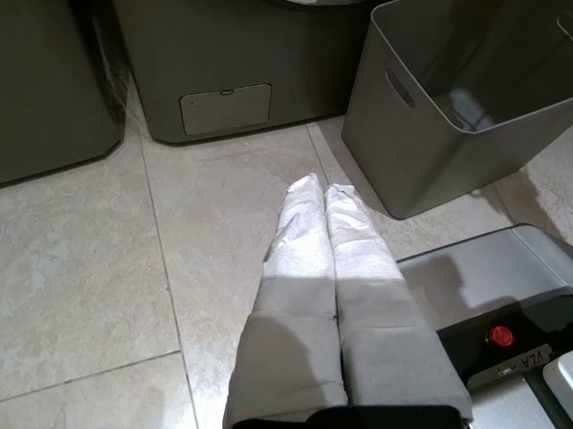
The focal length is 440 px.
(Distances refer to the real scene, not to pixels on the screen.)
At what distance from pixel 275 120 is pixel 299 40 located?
0.678ft

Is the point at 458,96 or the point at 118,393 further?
the point at 458,96

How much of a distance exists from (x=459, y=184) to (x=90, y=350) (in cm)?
69.0

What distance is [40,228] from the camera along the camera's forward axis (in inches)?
31.17

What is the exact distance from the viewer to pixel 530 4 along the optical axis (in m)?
0.811

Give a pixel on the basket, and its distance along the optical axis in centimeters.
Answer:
(410,149), 70.1 centimeters

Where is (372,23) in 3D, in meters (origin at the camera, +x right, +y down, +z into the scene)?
(0.129, -0.290, 0.672)

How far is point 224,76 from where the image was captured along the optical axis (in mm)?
736

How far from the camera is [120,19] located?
24.42 inches

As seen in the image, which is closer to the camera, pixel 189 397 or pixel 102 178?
pixel 189 397

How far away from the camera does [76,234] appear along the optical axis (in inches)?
31.23

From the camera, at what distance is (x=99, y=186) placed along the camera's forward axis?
839mm

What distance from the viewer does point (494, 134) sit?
639 mm

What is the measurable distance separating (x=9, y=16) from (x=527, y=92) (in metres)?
0.890

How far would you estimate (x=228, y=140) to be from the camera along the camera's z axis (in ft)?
2.999

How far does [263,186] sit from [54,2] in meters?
0.455

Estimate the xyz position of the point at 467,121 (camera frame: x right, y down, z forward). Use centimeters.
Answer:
(41.0, -21.2, 101.5)
